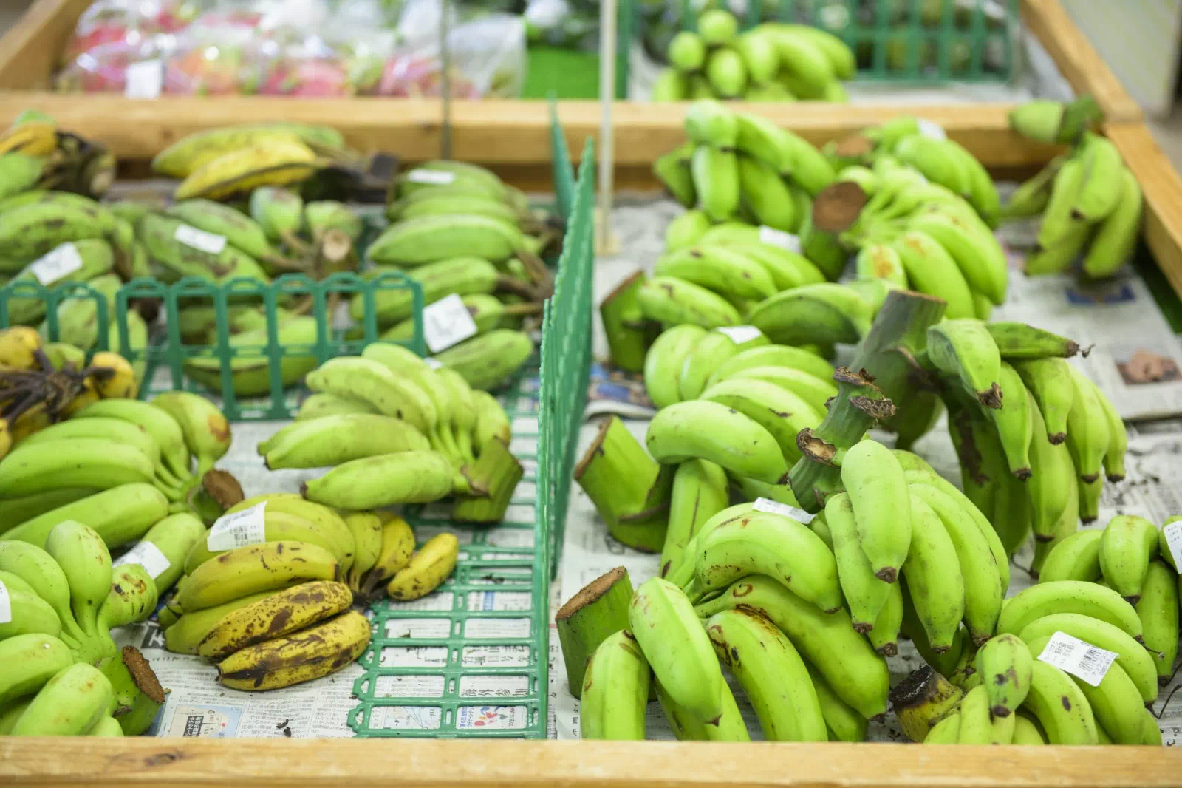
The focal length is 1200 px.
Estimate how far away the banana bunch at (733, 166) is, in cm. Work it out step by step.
Opposite edges: (687, 108), (823, 189)
Actual size: about 33.4 cm
Size in pixels = sqrt((823 - 687)^2 + (189 - 108)^2) = 158 px
Depth = focal length * actual size / size in pixels = 1200 * 33.4 / 158 = 253.7 cm
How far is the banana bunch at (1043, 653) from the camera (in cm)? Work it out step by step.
Opposite edges: (890, 692), (1157, 692)
Actual size: about 30.1 cm
Size in pixels = 1157 - 890 = 267 px
Depth = focal length * actual size / size in pixels = 1200 * 30.1 / 267 = 135.3 cm
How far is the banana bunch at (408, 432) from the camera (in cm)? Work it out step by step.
Opposite edges: (260, 453), (514, 454)
Actual size: about 39.8 cm
Size in pixels = sqrt((514 - 260)^2 + (454 - 453)^2) = 254 px
Depth = focal length * actual size / size in pixels = 1200 * 39.8 / 254 = 188.0 cm
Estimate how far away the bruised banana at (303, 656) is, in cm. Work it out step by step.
Opposite edges: (219, 682), (370, 629)
Actual size: about 20.5 cm
Size in pixels = sqrt((370 - 219)^2 + (682 - 629)^2) = 160 px
Depth = focal length * actual size / size in pixels = 1200 * 20.5 / 160 = 153.8 cm
